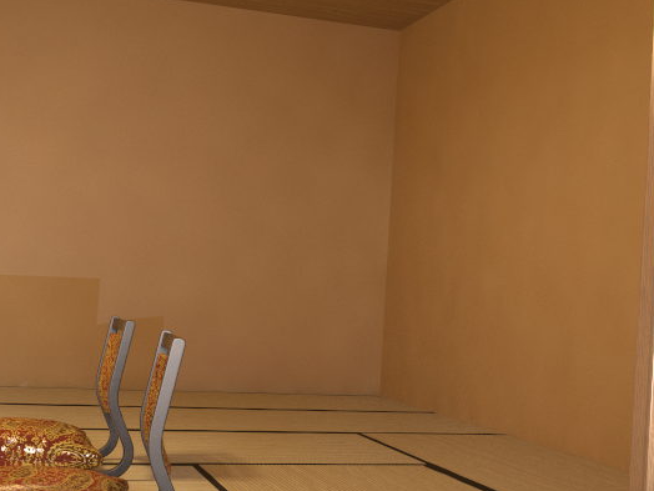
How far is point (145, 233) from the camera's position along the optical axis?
709cm

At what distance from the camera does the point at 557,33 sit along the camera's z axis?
545 cm

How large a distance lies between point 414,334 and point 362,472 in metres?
2.83

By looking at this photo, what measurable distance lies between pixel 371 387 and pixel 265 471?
136 inches

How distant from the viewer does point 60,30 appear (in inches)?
274

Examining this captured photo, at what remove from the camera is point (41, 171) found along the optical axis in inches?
272

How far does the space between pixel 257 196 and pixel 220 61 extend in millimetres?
903

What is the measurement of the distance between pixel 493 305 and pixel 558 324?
72 cm

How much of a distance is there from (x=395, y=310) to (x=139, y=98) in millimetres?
2148

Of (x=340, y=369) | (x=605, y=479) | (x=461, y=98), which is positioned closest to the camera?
(x=605, y=479)

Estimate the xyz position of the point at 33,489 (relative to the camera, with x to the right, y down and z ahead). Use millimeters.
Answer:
(-713, 591, 2693)

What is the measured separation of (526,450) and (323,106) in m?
3.17

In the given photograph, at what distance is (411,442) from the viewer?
16.9ft

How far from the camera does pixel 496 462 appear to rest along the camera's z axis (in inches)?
182

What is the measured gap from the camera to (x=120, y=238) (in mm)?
7045

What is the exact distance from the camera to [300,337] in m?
7.37

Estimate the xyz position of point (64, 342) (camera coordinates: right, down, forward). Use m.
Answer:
(-1.63, 0.61, 6.93)

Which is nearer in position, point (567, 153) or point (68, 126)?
point (567, 153)

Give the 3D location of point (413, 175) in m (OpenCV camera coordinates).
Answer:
(0.56, -0.45, 7.19)

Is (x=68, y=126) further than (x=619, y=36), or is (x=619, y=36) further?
(x=68, y=126)

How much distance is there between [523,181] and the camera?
224 inches

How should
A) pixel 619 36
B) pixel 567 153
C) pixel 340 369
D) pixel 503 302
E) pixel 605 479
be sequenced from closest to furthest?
1. pixel 605 479
2. pixel 619 36
3. pixel 567 153
4. pixel 503 302
5. pixel 340 369

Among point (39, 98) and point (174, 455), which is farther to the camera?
point (39, 98)
